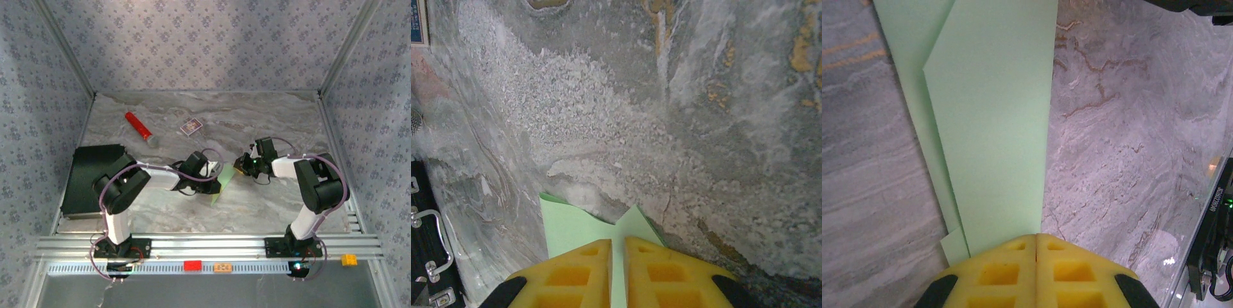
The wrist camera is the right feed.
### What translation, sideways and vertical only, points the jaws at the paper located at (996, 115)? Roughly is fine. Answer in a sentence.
To center the paper located at (996, 115) on the tool axis, the gripper moves 12 mm to the left and 49 mm up.

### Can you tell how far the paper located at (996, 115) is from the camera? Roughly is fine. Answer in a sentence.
From the look of it, the paper located at (996, 115) is 79 mm from the camera.

